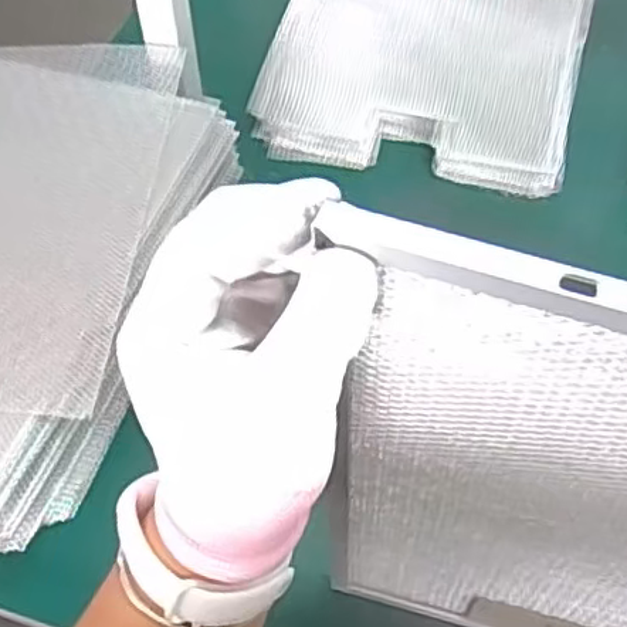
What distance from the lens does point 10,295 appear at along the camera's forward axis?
52.6 cm

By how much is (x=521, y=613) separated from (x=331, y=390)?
0.273 meters

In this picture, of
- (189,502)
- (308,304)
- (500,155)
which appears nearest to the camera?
(308,304)

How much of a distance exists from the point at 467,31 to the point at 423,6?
2.08 inches

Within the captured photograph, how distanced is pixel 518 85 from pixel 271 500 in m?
0.571

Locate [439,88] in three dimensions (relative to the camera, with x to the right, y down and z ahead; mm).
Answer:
(113, -202, 734)

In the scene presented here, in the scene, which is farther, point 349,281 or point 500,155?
point 500,155

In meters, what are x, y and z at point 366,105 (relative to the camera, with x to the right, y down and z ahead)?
(0.047, -0.184, 0.724)

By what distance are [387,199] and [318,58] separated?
0.150 metres

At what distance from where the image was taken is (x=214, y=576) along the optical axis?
0.284 metres

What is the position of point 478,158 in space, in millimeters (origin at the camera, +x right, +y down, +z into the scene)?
(141, -132, 695)

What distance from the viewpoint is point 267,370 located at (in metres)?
0.255

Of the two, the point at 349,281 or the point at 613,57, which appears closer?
the point at 349,281

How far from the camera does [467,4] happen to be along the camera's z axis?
79.3 cm

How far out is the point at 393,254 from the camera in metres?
0.230

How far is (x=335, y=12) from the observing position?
2.549 feet

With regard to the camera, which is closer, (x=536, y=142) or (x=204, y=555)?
(x=204, y=555)

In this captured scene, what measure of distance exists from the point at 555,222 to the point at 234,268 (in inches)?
19.47

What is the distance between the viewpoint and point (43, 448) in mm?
482

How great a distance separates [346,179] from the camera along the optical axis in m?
0.713

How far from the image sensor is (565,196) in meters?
0.696

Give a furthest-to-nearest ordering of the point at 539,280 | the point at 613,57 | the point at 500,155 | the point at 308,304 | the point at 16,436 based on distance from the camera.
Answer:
1. the point at 613,57
2. the point at 500,155
3. the point at 16,436
4. the point at 308,304
5. the point at 539,280

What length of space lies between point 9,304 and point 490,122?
0.427 meters
